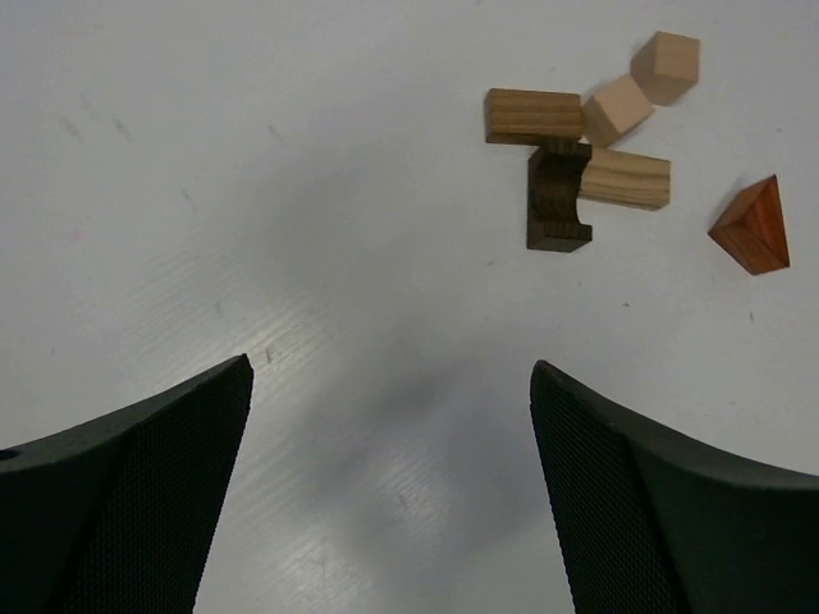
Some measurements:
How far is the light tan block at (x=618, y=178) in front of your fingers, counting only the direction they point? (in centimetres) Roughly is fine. 18 centimetres.
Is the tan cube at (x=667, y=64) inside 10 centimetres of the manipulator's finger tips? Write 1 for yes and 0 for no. 0
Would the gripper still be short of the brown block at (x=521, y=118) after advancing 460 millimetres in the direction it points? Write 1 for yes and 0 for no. 0
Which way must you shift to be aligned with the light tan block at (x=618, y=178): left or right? Right.
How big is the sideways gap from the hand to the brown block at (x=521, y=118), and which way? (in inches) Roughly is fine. 3 inches right.
